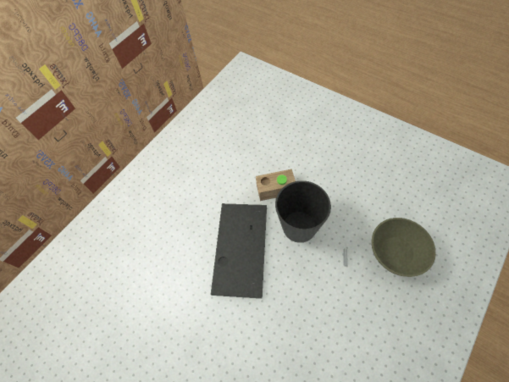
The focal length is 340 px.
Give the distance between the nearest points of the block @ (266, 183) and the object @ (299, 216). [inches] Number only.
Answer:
1.2
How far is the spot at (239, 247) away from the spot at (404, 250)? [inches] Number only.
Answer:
11.5
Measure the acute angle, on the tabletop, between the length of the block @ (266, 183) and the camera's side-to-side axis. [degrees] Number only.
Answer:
11
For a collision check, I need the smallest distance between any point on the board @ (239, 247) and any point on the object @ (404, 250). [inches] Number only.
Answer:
7.2
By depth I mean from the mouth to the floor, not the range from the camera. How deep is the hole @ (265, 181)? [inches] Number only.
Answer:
0.4
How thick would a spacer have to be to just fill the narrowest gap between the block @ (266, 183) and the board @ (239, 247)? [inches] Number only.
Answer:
0.5
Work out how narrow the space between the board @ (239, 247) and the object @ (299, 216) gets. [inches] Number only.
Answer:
1.2
